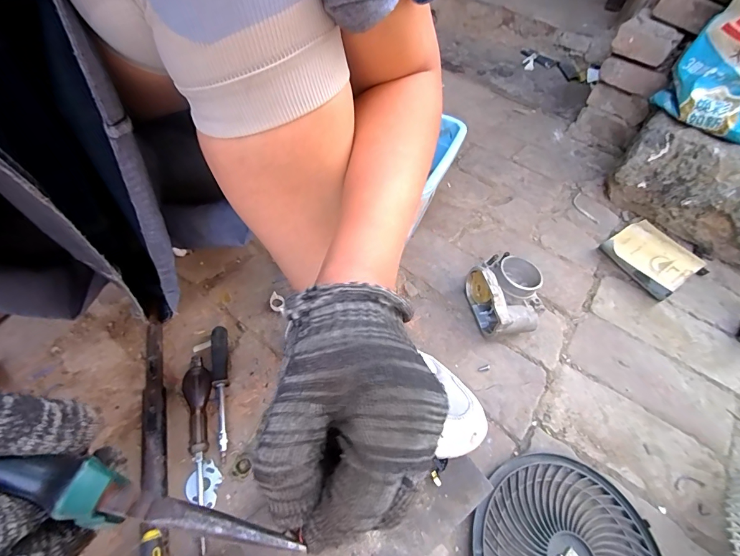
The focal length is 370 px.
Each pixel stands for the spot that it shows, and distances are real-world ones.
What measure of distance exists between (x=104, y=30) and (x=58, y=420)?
0.718 feet

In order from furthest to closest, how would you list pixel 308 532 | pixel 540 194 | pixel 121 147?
pixel 540 194, pixel 121 147, pixel 308 532

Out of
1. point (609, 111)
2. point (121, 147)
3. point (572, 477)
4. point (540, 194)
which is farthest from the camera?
point (609, 111)

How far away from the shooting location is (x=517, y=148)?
0.919 metres

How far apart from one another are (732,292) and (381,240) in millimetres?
799

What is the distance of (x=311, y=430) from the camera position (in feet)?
0.526

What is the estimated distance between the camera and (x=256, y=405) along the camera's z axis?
18.48 inches

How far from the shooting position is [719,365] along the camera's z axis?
0.571 m

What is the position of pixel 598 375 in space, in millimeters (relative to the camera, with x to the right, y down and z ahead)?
(337, 144, 547)

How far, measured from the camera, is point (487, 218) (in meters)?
0.749

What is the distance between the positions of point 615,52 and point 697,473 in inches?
33.71

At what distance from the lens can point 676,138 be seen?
669 mm

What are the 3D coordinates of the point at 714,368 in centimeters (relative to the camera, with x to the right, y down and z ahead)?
(52.8, 13.9, 56.8)

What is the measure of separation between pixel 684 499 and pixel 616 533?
0.113 meters

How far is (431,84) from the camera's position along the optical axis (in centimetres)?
29.2

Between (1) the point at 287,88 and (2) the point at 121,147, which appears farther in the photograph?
(2) the point at 121,147

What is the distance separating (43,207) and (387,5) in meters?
0.275

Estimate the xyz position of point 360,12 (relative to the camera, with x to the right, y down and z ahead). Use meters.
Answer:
(-0.005, -0.136, 0.189)

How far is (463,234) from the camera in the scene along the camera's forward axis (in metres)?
0.704

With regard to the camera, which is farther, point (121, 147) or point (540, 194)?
point (540, 194)

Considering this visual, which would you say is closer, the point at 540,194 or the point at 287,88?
the point at 287,88

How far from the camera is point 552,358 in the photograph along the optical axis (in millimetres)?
550

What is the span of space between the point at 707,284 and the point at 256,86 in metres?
0.853
